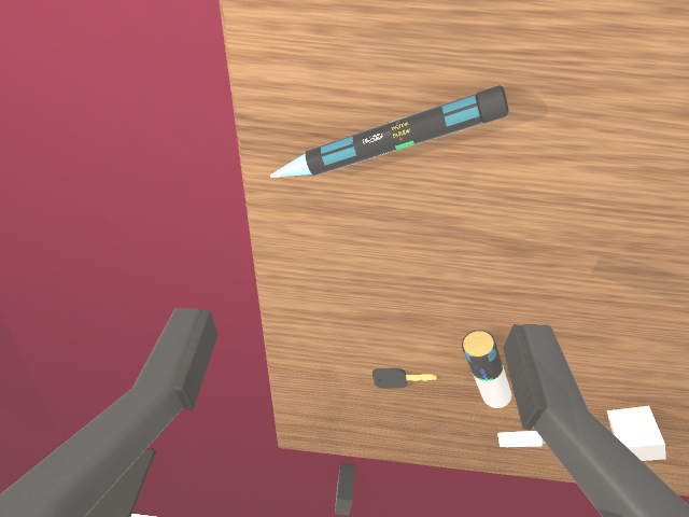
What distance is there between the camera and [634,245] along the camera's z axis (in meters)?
0.223

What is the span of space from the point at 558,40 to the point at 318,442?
405 mm

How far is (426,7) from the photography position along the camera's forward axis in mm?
154

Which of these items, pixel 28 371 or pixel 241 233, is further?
pixel 28 371

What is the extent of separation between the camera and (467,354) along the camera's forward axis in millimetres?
276

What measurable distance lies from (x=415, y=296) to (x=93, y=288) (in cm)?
168.1

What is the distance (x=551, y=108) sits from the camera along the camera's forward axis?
17.6 cm

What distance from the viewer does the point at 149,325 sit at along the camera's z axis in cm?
177.6

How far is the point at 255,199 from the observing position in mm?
225

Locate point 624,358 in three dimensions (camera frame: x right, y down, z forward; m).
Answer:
(0.189, 0.067, 0.293)

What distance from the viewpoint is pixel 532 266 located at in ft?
0.788

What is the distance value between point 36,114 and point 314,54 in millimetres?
1262

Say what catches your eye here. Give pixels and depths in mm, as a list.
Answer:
- USB stick [520,438]: 380 mm
- marker [401,134]: 178 mm
- cube [638,432]: 325 mm
- key [395,378]: 334 mm
- battery [487,367]: 279 mm

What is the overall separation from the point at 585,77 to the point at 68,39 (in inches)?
45.38

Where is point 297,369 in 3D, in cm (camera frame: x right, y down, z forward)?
(-3.7, 8.8, 34.4)

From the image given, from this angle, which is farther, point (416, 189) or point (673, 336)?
point (673, 336)

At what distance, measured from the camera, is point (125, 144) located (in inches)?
45.59

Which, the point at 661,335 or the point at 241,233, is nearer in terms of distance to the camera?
the point at 661,335
